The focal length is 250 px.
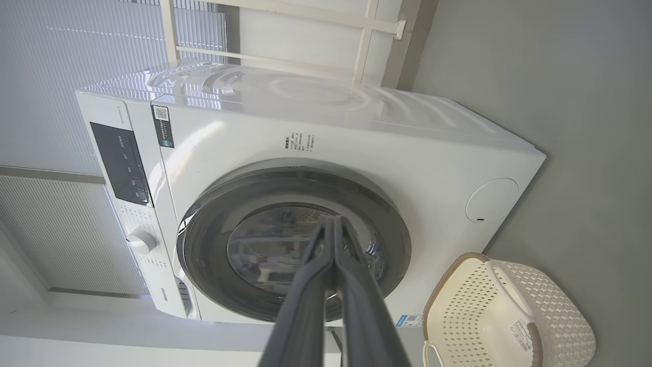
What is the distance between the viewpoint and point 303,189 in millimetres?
388

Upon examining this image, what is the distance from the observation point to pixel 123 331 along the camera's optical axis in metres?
1.553

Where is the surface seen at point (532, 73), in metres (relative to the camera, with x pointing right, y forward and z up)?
(0.411, 0.483, 0.220)

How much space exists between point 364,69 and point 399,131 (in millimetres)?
737

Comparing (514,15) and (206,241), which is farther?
(514,15)

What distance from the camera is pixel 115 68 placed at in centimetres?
102.7

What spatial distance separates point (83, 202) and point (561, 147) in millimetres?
2008

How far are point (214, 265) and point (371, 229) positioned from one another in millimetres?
325

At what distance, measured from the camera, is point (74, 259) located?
155.9 cm

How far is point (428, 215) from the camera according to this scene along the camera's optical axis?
1.552 ft

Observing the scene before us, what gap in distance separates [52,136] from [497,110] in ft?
6.046

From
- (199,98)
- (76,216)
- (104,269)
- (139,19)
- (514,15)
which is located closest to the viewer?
(199,98)

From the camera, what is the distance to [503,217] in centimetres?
49.0

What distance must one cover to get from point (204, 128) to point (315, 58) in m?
0.807

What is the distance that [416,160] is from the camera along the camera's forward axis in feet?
1.333

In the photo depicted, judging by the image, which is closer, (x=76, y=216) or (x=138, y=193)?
(x=138, y=193)

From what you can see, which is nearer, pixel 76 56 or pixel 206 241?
pixel 206 241

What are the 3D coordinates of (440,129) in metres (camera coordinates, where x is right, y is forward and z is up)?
(0.205, 0.447, 0.096)

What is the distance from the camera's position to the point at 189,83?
1.506 ft

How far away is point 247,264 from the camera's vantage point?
1.797ft

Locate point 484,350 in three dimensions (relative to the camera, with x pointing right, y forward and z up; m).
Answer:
(0.335, 0.514, -0.356)

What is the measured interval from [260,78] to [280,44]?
531 millimetres

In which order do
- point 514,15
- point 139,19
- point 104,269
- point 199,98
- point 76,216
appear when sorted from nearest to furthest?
point 199,98, point 514,15, point 139,19, point 76,216, point 104,269
